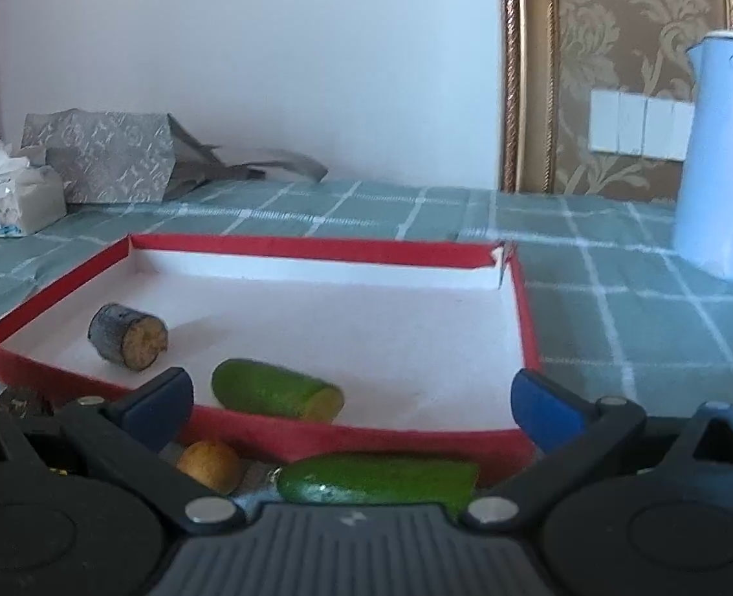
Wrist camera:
(1) Using depth, how far is the spot at pixel column 623, row 343 from the spot at pixel column 564, row 164 (m)? Reply in plain English.
Solution: The estimated distance from the spot at pixel column 564, row 164 to the spot at pixel column 623, row 343 is 0.442 meters.
(2) Using depth, how far is the spot at pixel column 228, row 139 from the small round fruit near column 208, row 463 (m)? Reply in plain English.
Solution: The estimated distance from the small round fruit near column 208, row 463 to the spot at pixel column 228, row 139 is 0.783 meters.
(3) Using depth, how far is the spot at pixel column 326, row 459 from the spot at pixel column 570, row 263 (m)? Reply in plain English.
Solution: The estimated distance from the spot at pixel column 570, row 263 to the spot at pixel column 326, row 459 is 0.314 meters.
